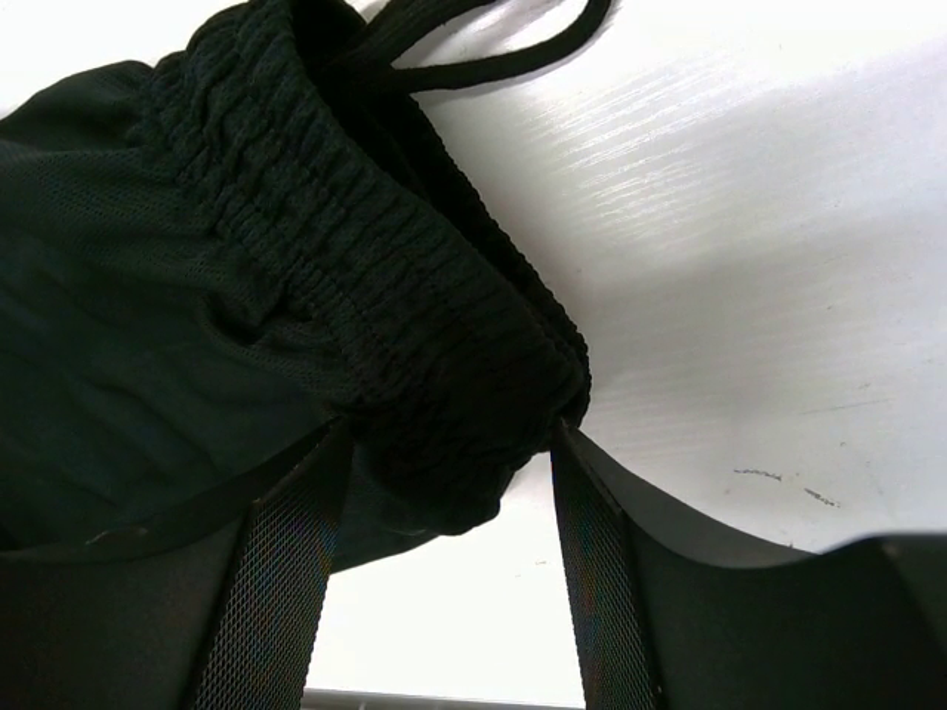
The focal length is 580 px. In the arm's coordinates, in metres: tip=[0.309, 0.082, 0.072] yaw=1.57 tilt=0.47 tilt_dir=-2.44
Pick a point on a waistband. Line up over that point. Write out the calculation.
Waistband: pixel (431, 340)
Spot straight below the gripper: (449, 428)
Gap right in the image ≈ -0.005 m
Gap up in the image ≈ 0.023 m
Image right, in the arm's axes = (cos(yaw), sin(yaw)) = (cos(1.57), sin(1.57)) = (0.001, 1.000)
Image up, in the arm's axes = (-sin(yaw), cos(yaw)) = (-1.000, 0.001)
Move = gap right * image right + gap up * image up = -0.005 * (0.001, 1.000) + 0.023 * (-1.000, 0.001) = (-0.023, -0.005) m
Target = tip + move = (0.309, 0.082) + (-0.023, -0.005) = (0.286, 0.077) m
Distance to move = sqrt((-0.023)^2 + (-0.005)^2) = 0.024 m
Already lined up (within 0.02 m)? 0.024 >= 0.02, so no
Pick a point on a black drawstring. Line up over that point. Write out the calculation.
Black drawstring: pixel (506, 67)
Spot straight below the gripper: (449, 428)
Gap right in the image ≈ -0.003 m
Gap up in the image ≈ 0.080 m
Image right, in the arm's axes = (cos(yaw), sin(yaw)) = (cos(1.57), sin(1.57)) = (0.001, 1.000)
Image up, in the arm's axes = (-sin(yaw), cos(yaw)) = (-1.000, 0.001)
Move = gap right * image right + gap up * image up = -0.003 * (0.001, 1.000) + 0.080 * (-1.000, 0.001) = (-0.080, -0.003) m
Target = tip + move = (0.309, 0.082) + (-0.080, -0.003) = (0.229, 0.079) m
Distance to move = sqrt((-0.080)^2 + (-0.003)^2) = 0.080 m
Already lined up (within 0.02 m)? 0.080 >= 0.02, so no
